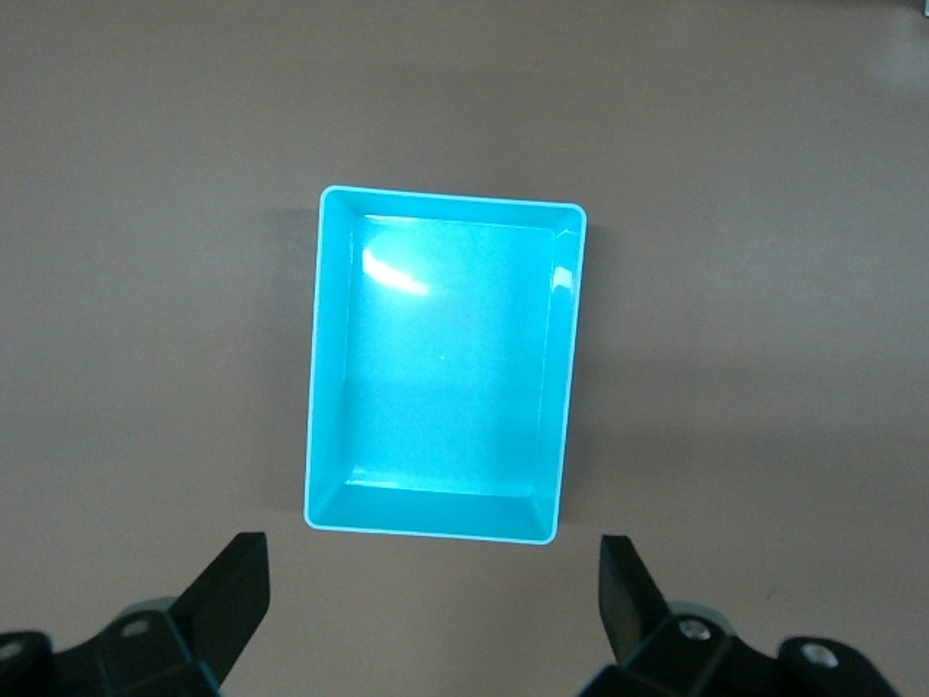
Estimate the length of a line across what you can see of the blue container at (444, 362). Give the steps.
Real size: about 24.7 cm
Edge pixels: (310, 356), (572, 376)
Apparent size = sqrt((572 - 310)^2 + (376 - 356)^2) = 263 px
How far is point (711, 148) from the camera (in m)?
0.602
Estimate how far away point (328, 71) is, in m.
0.589
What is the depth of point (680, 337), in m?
0.619
